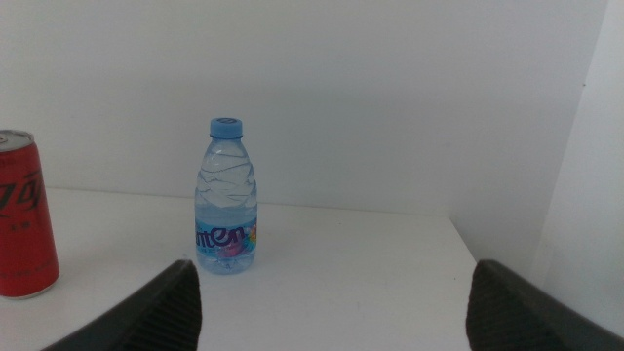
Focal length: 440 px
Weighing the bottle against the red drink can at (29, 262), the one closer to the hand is the bottle.
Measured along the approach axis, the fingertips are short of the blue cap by 12.7 inches.
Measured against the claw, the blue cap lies left.
